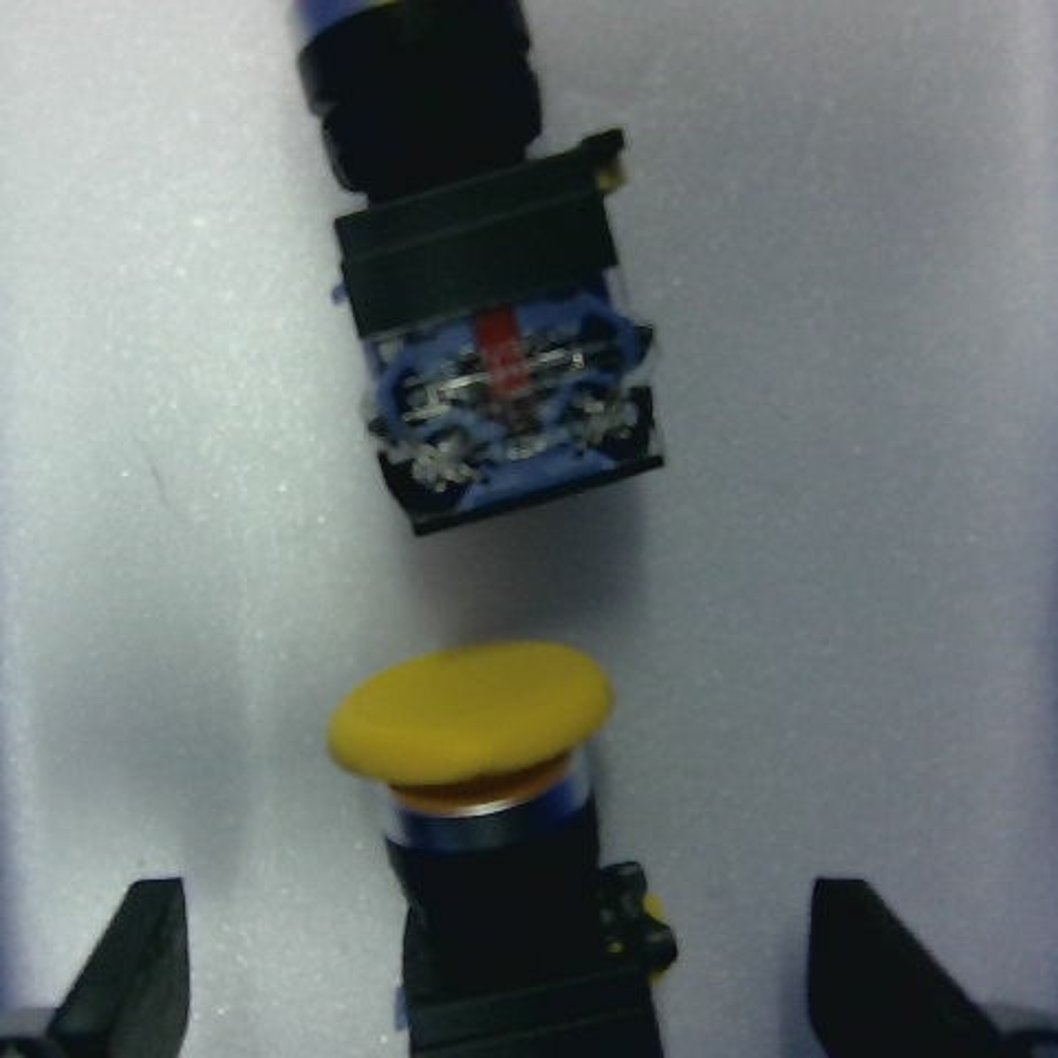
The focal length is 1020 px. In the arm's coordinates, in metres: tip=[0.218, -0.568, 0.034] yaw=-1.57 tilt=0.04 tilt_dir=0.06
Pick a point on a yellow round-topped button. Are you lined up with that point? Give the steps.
Yellow round-topped button: pixel (463, 715)
Where the gripper would land: (508, 899)
Gap right in the image ~ -0.007 m
Gap up in the image ~ 0.035 m
Image right, in the arm's axes = (cos(yaw), sin(yaw)) = (cos(-1.57), sin(-1.57)) = (0.001, -1.000)
Image up, in the arm's axes = (-sin(yaw), cos(yaw)) = (1.000, 0.001)
Move = gap right * image right + gap up * image up = -0.007 * (0.001, -1.000) + 0.035 * (1.000, 0.001) = (0.035, 0.007) m
New position = tip + move = (0.218, -0.568) + (0.035, 0.007) = (0.253, -0.561) m
Distance to move = sqrt(0.035**2 + 0.007**2) = 0.036 m
Lined up (within 0.02 m)? 0.036 >= 0.02, so no
